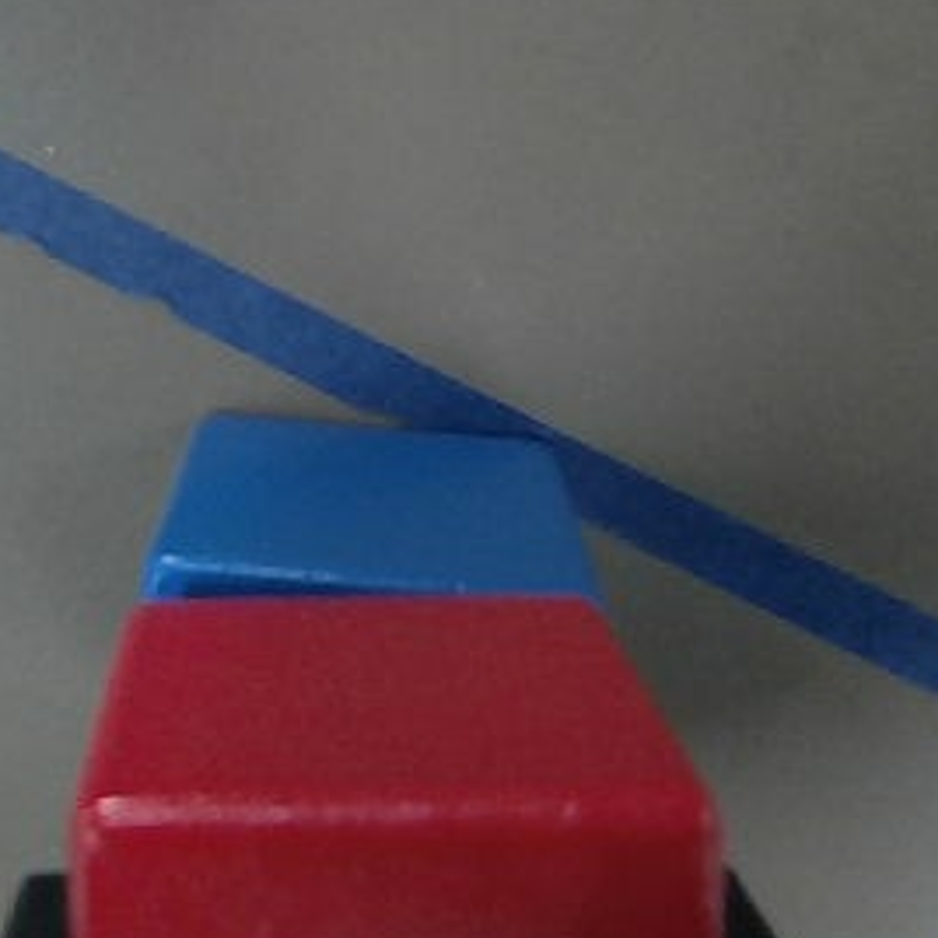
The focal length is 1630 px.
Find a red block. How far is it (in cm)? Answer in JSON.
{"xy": [397, 841], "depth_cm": 12.9}
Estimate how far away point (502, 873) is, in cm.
12.9
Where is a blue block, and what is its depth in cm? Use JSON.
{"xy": [288, 509], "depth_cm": 18.9}
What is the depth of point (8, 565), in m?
0.23
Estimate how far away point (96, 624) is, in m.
0.23
